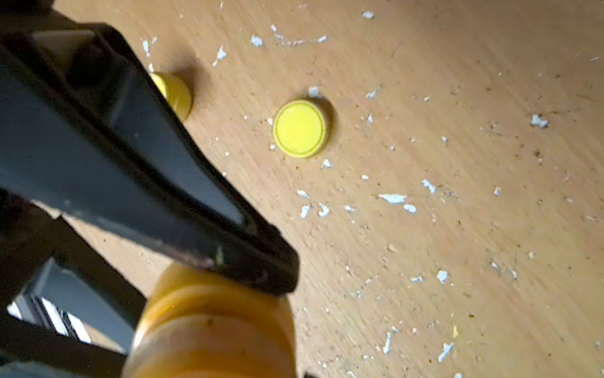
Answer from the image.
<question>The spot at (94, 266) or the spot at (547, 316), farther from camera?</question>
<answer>The spot at (547, 316).</answer>
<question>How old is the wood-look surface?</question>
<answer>Can't tell from the photo.</answer>
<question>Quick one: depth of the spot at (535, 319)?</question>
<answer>Approx. 30.7 centimetres.</answer>
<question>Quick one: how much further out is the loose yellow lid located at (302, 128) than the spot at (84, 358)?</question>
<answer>Approx. 20.7 centimetres.</answer>
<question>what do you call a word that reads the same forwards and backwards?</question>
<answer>It's called a palindrome.</answer>
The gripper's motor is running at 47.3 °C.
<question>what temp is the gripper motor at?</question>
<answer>The gripper motor is at 47.3 °C.</answer>
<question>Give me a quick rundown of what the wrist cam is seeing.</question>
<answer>A black gripper reaches in from the left over a wood-look surface, with a rounded orange-yellow object at its tip. Two small yellow cap-like pieces sit on the surface, one partly hidden behind the gripper. Whitish flakes and crumbs are scattered all around.</answer>
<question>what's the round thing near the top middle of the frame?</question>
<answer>A yellow cap or lid</answer>
